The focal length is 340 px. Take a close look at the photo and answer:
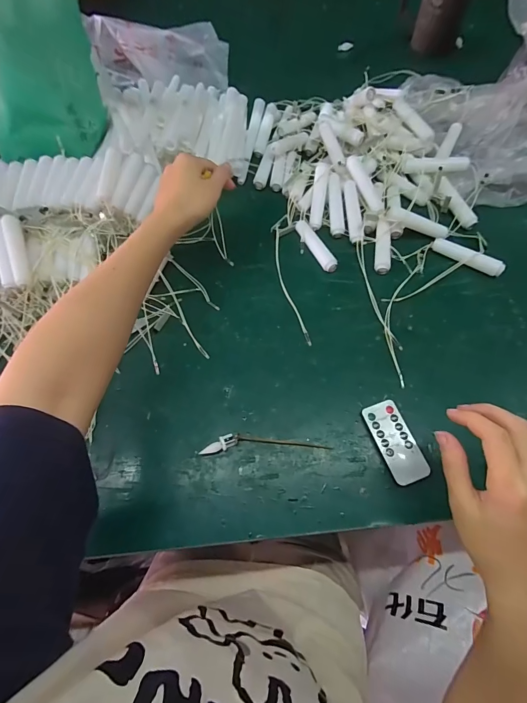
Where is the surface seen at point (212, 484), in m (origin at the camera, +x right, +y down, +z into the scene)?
(-0.053, 0.138, 0.355)

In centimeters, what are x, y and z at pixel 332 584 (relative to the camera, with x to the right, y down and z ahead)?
(10.8, 36.2, 53.2)

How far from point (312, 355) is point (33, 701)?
13.56 inches

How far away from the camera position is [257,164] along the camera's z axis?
552 millimetres

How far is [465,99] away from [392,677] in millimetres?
863

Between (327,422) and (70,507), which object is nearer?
(70,507)

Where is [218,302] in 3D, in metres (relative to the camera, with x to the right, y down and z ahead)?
(-0.060, -0.065, 0.452)

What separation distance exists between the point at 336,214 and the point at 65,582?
0.50 metres

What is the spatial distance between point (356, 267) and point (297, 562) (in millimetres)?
457

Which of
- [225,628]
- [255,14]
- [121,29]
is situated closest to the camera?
[225,628]

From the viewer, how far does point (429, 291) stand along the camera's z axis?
44.1 centimetres

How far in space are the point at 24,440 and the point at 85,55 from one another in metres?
0.55

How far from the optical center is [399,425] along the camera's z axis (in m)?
0.37

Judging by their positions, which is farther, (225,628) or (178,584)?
(178,584)

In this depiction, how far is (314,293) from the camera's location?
17.63 inches

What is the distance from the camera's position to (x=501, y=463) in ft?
0.77

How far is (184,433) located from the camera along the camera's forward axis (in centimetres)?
38.3

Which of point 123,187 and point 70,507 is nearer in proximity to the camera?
point 70,507

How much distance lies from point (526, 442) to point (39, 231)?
556 mm

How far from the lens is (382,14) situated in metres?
0.73

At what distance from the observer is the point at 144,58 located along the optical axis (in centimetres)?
60.0

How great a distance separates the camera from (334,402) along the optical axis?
38.8 cm

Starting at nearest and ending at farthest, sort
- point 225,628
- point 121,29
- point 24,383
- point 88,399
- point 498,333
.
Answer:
point 24,383 → point 88,399 → point 225,628 → point 498,333 → point 121,29
